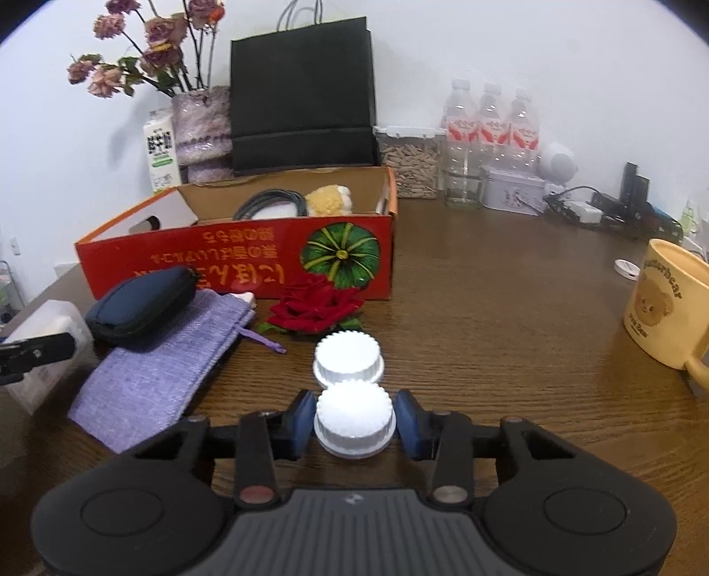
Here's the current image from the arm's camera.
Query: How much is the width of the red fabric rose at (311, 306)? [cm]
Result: Maybe 4.9 cm.
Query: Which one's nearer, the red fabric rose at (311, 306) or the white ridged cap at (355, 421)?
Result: Going with the white ridged cap.
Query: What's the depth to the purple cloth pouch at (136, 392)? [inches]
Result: Roughly 6.5 in from the viewpoint.
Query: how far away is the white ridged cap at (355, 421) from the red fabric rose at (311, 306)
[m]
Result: Approximately 0.096 m.
